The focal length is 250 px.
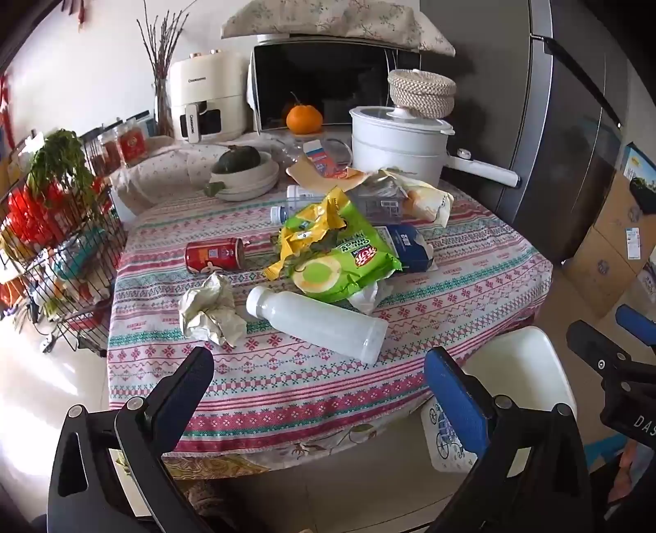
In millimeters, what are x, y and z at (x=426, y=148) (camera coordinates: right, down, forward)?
(208, -254, 419)

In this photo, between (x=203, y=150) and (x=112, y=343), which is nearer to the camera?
(x=112, y=343)

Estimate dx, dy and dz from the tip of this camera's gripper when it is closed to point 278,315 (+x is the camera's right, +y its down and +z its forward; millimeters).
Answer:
(-48, 8, 146)

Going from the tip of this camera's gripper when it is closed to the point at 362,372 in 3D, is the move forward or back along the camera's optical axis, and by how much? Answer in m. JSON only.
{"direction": "forward", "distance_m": 0.127}

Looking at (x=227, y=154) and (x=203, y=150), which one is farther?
(x=203, y=150)

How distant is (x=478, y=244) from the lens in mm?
415

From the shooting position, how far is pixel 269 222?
46.7 centimetres

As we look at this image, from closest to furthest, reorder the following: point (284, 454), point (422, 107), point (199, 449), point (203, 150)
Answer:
point (199, 449)
point (284, 454)
point (422, 107)
point (203, 150)

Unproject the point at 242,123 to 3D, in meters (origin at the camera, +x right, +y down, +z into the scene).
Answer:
(-0.237, -0.466, 0.634)

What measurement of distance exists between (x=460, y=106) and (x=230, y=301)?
33.38 inches

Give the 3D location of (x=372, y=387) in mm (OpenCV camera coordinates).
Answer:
(56, 119, 249)

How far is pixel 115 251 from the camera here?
1.682ft

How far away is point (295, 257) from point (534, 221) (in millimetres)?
715

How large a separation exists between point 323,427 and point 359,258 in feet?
0.680

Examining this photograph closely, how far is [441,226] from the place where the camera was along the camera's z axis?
0.454 metres

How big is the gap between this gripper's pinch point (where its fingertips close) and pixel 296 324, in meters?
0.144

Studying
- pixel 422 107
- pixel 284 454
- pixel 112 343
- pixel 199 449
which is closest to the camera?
pixel 199 449

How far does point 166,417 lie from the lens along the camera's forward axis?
0.207 feet

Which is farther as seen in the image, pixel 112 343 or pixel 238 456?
pixel 112 343

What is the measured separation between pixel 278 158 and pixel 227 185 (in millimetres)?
155

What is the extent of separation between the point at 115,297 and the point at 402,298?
0.463 meters

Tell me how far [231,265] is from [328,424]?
24.8 centimetres

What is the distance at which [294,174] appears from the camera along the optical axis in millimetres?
456

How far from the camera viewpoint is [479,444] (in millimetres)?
52

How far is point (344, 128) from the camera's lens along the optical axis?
0.600m

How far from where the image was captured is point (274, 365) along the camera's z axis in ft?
0.882

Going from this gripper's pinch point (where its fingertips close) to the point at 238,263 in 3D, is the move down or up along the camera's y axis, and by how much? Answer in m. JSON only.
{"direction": "up", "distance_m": 0.054}
